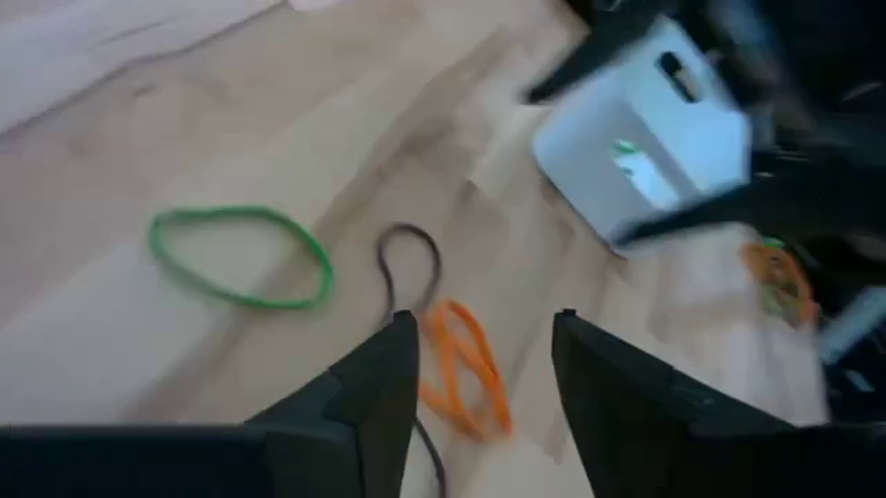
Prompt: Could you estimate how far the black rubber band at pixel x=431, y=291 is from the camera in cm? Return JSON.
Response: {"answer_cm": 23}

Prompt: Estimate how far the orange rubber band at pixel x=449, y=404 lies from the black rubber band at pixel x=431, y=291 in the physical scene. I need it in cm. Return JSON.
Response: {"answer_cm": 6}

